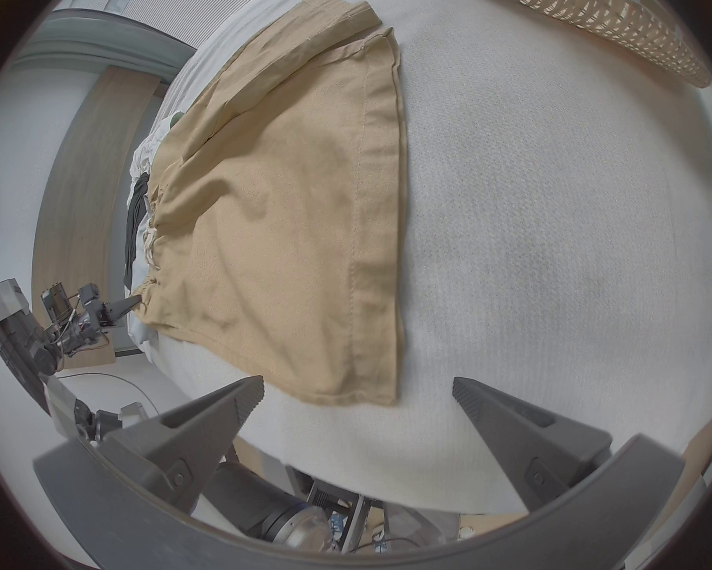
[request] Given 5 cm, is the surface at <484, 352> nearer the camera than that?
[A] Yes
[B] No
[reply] [B] No
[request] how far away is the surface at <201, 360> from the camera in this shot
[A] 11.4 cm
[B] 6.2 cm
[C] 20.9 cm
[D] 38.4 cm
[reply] [C] 20.9 cm
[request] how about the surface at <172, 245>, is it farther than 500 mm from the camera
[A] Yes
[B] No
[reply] [B] No
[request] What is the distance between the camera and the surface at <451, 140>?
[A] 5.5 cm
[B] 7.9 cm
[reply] [B] 7.9 cm
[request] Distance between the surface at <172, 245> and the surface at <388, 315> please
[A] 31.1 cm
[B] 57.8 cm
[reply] [A] 31.1 cm
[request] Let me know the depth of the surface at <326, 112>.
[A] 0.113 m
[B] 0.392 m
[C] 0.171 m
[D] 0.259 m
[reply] [A] 0.113 m
